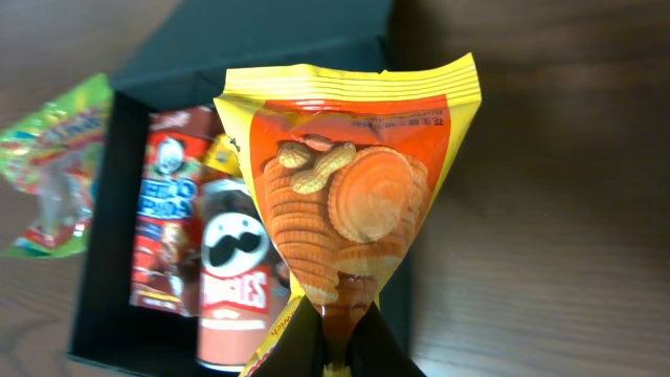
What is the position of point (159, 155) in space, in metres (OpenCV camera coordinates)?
(-0.123, -0.022, 0.241)

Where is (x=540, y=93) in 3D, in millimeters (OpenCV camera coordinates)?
(127, -57, 205)

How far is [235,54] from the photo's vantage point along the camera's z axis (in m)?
0.202

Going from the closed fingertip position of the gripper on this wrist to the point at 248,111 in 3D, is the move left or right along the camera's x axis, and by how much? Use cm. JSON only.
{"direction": "left", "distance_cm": 2.1}

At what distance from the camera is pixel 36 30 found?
45.5cm

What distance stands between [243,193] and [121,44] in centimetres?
30.7

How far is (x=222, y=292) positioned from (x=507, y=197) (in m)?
0.173

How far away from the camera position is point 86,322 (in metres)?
0.215

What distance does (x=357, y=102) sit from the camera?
0.089 m

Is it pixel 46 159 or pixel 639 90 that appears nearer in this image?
pixel 639 90

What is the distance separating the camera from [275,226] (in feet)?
0.253

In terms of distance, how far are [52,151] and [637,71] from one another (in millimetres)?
451

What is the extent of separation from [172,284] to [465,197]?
195 millimetres

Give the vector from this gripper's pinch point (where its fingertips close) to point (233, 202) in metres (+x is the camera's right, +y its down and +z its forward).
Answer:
(-0.055, -0.026, 0.098)

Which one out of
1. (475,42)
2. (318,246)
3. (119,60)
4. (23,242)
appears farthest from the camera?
(119,60)

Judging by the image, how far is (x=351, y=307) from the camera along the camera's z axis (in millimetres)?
77

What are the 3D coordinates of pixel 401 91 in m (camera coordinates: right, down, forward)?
(0.018, -0.025, 0.090)

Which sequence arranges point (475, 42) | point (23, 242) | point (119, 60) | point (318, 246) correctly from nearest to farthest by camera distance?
point (318, 246) → point (475, 42) → point (23, 242) → point (119, 60)

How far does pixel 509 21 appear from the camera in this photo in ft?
0.723

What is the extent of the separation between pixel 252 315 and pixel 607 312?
0.605 ft

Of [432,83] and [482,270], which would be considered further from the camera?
[482,270]

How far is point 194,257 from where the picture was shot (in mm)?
221

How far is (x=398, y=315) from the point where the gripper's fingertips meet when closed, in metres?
0.117

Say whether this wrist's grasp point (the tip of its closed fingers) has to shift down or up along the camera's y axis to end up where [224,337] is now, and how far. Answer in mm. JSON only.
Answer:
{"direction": "down", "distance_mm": 44}

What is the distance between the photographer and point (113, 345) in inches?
8.69

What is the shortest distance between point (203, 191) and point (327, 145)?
0.497 feet
